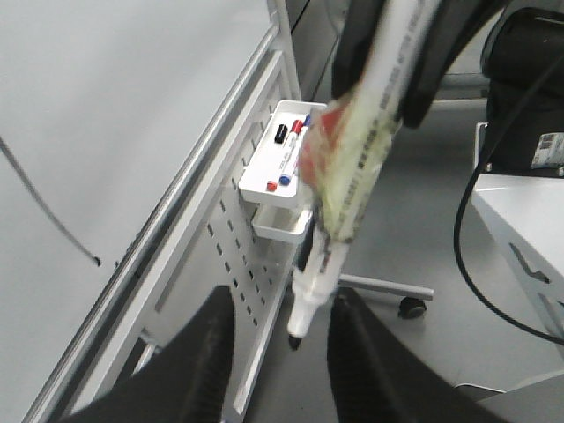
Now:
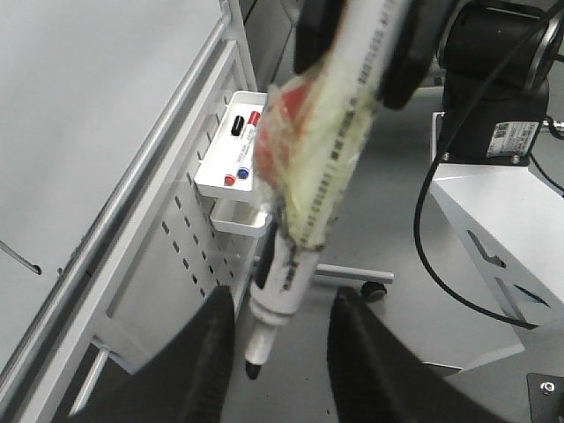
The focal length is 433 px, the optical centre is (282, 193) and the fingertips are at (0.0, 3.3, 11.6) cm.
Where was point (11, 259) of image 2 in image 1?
[76, 250]
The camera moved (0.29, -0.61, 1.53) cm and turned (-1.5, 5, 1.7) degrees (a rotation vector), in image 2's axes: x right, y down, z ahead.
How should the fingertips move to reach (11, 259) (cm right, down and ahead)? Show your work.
In image 1: (76, 250)
Lens distortion: small, but the parallax is too slight for a reliable depth
Depth ≈ 30.1 cm
Right of the camera ≈ -18.6 cm
Down from the camera ≈ 4.5 cm
From the fingertips = (right, down, depth) − fingertips = (-18.6, 4.5, 30.1) − (0.0, 3.3, 11.6) = (-18.6, 1.2, 18.5) cm
If I closed now, would that point be between the fingertips? no
